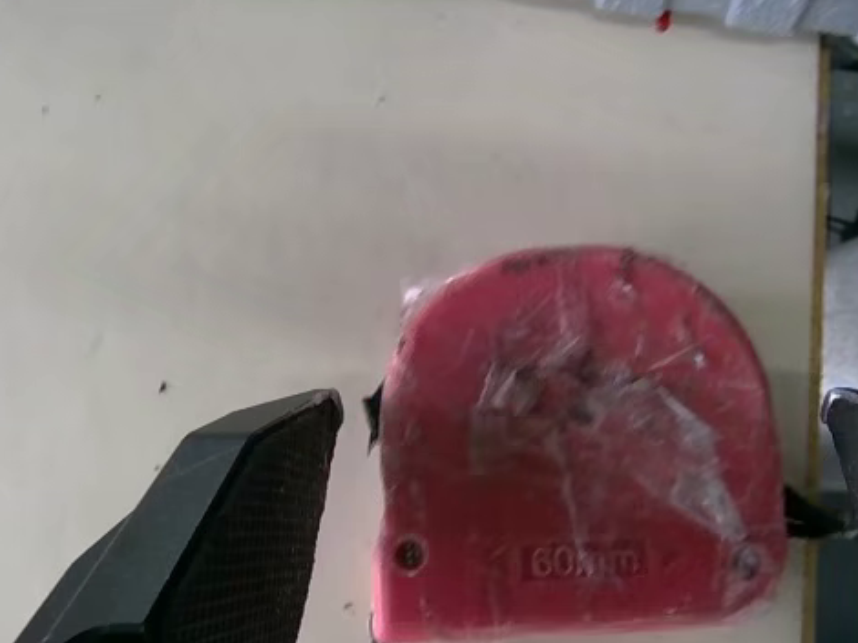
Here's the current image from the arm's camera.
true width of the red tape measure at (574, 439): 5.4 cm
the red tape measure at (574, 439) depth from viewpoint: 9.6 cm
